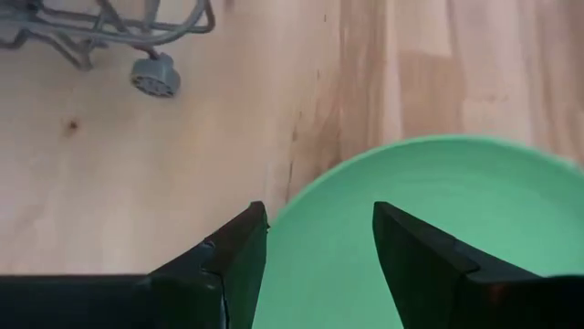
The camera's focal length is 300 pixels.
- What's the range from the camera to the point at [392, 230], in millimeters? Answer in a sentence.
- The point at [392, 230] appears at a camera distance of 88 mm.
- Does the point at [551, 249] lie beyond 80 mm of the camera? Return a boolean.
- true
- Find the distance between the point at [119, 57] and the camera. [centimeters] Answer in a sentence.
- Seen from the camera, the point at [119, 57] lies at a depth of 19.6 cm.
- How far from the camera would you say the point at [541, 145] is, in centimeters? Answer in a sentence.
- The z-distance from the camera to the point at [541, 145] is 22.0 cm.
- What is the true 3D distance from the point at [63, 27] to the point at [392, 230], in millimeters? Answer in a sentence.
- The straight-line distance between the point at [63, 27] and the point at [392, 230] is 237 mm.
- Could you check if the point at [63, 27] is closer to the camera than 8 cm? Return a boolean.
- false
